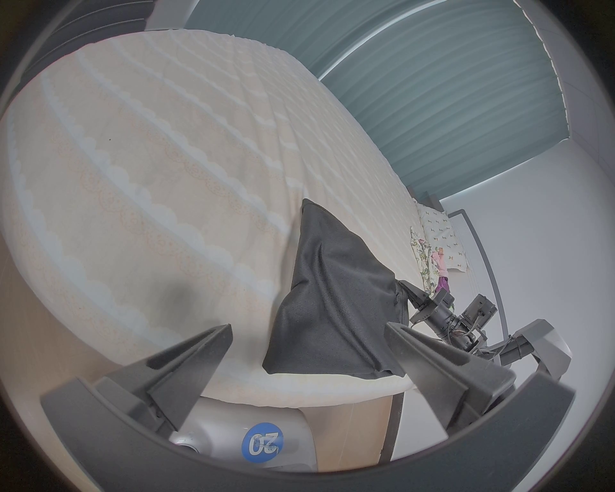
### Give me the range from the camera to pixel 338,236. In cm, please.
Around 20.5 cm

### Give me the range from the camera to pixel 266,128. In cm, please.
Around 23.1 cm

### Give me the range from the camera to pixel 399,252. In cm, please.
Around 49.9 cm

